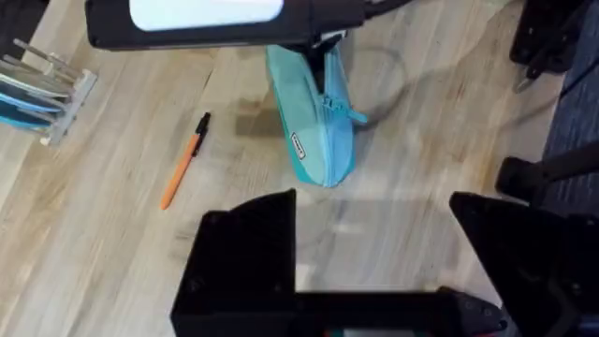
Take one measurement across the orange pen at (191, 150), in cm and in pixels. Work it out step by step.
True size ~ 14.5 cm
Opposite edges: (162, 208), (210, 114)
Size in pixels = sqrt((210 - 162)**2 + (208 - 114)**2) = 106 px
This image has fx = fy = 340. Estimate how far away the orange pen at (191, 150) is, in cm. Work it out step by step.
Distance = focal length * true size / size in pixels = 340 * 14.5 / 106 = 46.5 cm
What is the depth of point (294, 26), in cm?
17.9
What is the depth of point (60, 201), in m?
0.49
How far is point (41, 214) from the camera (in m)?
0.49
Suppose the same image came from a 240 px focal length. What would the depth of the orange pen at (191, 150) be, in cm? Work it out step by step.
Distance = focal length * true size / size in pixels = 240 * 14.5 / 106 = 32.8 cm
